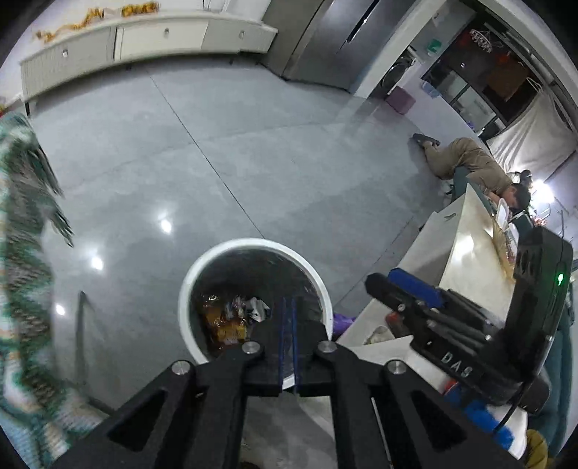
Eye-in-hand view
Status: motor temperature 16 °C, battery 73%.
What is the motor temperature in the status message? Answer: The motor temperature is 16 °C.
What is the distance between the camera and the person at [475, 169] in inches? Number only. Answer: 48.9
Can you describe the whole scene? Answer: A black gripper is held over a round, white-rimmed bin on a shiny grey tiled floor. A low pale cabinet stands along the far wall, and a patterned green and white cloth with a fringe hangs at the left. On the right there is a pale surface, and a person is leaning over beyond it.
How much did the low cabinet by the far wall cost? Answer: I can't tell its price from a photo.
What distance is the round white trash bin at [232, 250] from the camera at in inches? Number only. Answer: 14.0
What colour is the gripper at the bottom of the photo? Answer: Mostly black.
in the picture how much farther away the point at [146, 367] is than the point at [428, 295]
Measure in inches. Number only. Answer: 8.7
